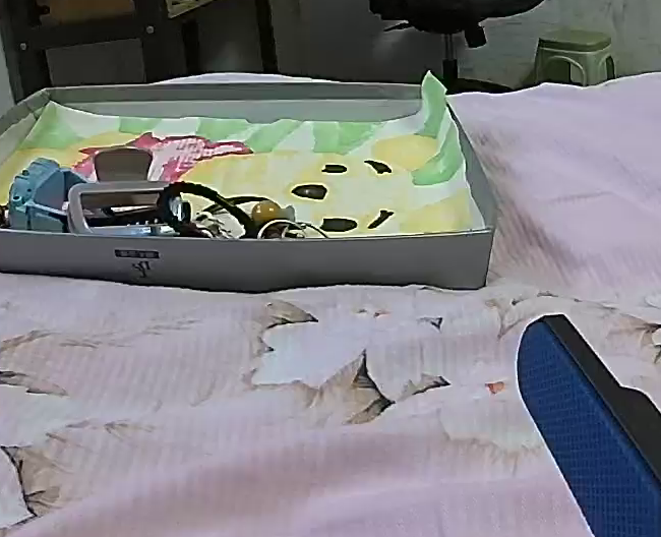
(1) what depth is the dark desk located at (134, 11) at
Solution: Approximately 1084 millimetres
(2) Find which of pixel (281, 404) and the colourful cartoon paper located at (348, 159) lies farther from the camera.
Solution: The colourful cartoon paper located at (348, 159)
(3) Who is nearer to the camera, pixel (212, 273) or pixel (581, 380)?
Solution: Pixel (581, 380)
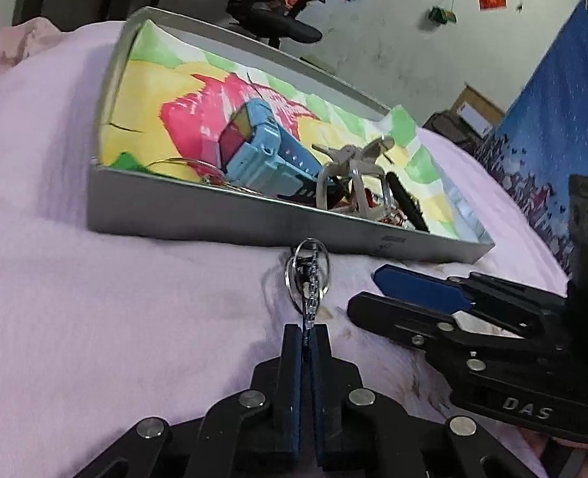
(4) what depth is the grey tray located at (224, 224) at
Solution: Approximately 134 millimetres
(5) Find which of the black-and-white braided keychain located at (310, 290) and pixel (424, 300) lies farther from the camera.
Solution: Pixel (424, 300)
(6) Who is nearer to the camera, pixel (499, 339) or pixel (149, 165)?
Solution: Pixel (499, 339)
